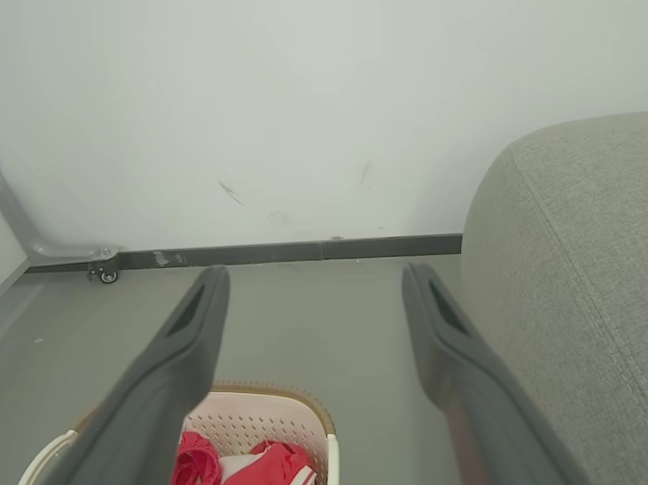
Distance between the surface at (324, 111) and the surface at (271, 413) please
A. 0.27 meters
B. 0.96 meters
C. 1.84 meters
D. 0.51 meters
D
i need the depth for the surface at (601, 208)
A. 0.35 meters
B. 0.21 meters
A
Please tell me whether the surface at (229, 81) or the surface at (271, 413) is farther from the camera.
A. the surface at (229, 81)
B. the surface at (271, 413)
A
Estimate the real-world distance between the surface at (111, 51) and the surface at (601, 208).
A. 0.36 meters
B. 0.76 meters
B
